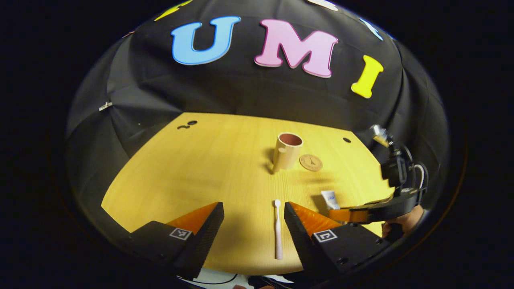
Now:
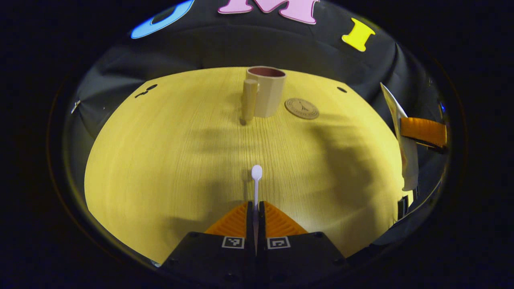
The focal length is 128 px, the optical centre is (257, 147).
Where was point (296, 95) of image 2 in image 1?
[308, 152]
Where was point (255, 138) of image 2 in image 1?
[278, 183]
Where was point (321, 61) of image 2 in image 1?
[332, 116]
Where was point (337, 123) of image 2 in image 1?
[336, 173]
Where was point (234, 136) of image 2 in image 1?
[266, 182]
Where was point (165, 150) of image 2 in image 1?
[216, 183]
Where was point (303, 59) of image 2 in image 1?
[317, 115]
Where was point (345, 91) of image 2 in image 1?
[349, 141]
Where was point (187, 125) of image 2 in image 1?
[232, 168]
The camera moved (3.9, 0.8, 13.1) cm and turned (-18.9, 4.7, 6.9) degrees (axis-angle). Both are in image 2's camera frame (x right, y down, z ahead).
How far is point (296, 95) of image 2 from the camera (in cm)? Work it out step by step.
In image 1: (308, 152)
Lens distortion: too large to triangulate
Depth by eye ≈ 32.6 cm
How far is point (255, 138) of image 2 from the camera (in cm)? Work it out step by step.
In image 1: (278, 183)
Lens distortion: too large to triangulate
Depth by eye ≈ 21.9 cm
